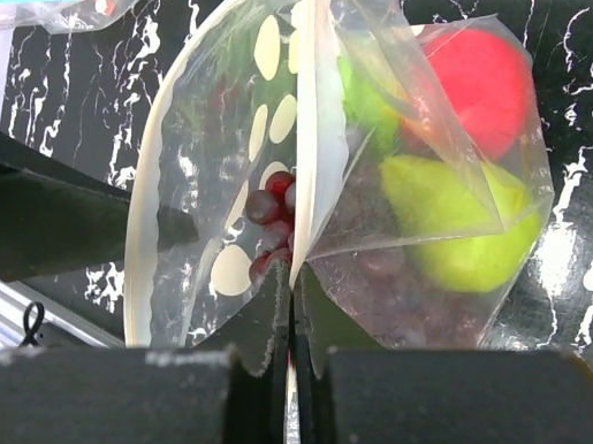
i need the depth for the surface at x=77, y=132
A: 217.5 centimetres B: 452.3 centimetres C: 104.6 centimetres D: 50.3 centimetres
D
How far back from the lens is the surface at x=219, y=342?
A: 5.5 centimetres B: 8.2 centimetres
B
Who's farther from the camera here, the surface at x=591, y=151 or the surface at x=4, y=228?
A: the surface at x=4, y=228 B: the surface at x=591, y=151
B
What's the z-distance of the surface at x=10, y=330 from the camera?
A: 36.8 centimetres B: 56.4 centimetres
B
